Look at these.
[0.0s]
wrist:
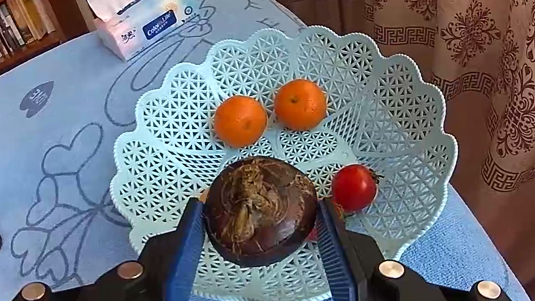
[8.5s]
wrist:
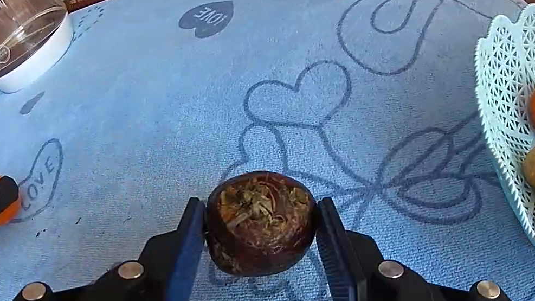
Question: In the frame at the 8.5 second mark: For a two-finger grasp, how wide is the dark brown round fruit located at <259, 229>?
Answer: The physical width of the dark brown round fruit located at <259, 229> comes out to 0.036 meters.

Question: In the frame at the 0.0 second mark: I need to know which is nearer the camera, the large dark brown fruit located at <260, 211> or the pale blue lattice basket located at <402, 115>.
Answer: Of the large dark brown fruit located at <260, 211> and the pale blue lattice basket located at <402, 115>, the camera is closer to the large dark brown fruit.

